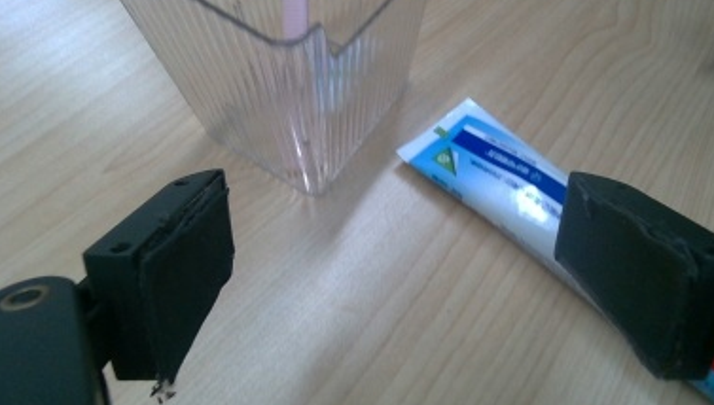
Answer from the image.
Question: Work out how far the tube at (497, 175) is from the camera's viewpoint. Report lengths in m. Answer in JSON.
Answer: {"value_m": 0.197}

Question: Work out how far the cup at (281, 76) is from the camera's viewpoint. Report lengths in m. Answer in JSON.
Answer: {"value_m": 0.131}

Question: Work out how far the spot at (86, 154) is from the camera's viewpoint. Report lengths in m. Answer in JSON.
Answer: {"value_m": 0.227}

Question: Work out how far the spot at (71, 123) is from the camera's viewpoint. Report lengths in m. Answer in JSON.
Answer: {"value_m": 0.237}

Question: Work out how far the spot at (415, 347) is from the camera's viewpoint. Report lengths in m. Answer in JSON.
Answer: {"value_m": 0.182}

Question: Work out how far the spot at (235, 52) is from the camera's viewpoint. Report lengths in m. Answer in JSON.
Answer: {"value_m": 0.133}

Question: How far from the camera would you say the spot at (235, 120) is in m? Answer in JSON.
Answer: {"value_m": 0.185}

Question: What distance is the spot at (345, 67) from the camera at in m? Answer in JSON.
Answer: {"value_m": 0.152}

